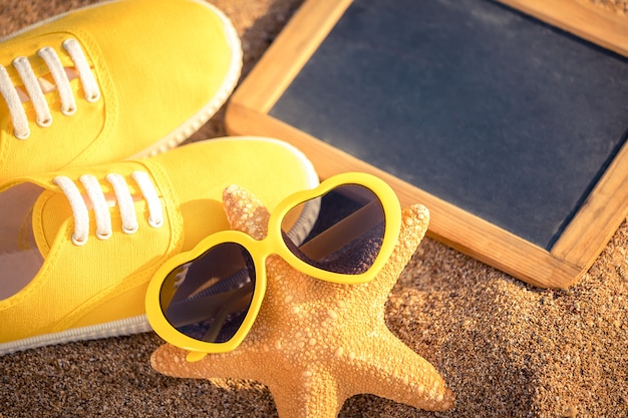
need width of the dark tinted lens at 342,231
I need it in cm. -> 5.5cm.
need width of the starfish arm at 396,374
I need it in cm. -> 3.0cm.
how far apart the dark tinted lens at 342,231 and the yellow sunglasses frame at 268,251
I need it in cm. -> 6.5cm.
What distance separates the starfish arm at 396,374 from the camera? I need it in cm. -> 54.4cm.
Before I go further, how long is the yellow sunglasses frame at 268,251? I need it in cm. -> 14.8cm.
